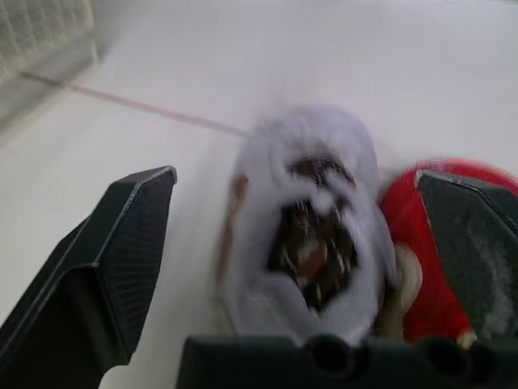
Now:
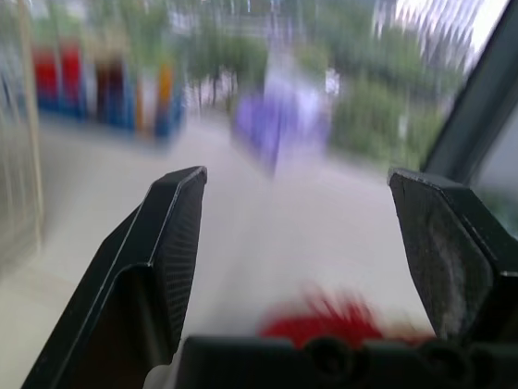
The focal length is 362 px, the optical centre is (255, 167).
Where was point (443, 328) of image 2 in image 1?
on the gripper
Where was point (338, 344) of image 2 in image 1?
on the gripper
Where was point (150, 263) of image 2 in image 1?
on the gripper
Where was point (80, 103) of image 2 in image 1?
out of view
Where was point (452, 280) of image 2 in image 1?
on the gripper
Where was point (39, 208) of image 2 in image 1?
[94, 35]
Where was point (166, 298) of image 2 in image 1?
on the gripper
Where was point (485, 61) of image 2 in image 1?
out of view
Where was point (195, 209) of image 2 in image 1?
on the gripper
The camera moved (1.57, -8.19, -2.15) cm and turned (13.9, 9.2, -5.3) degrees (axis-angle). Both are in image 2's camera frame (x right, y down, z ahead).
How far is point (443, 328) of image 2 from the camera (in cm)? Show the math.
Match in image 1: it moves with the camera, so can't triangulate
Depth by eye ≈ 6.9 cm
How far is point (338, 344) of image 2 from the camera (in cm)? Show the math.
Match in image 1: it moves with the camera, so can't triangulate
Depth by eye ≈ 5.4 cm
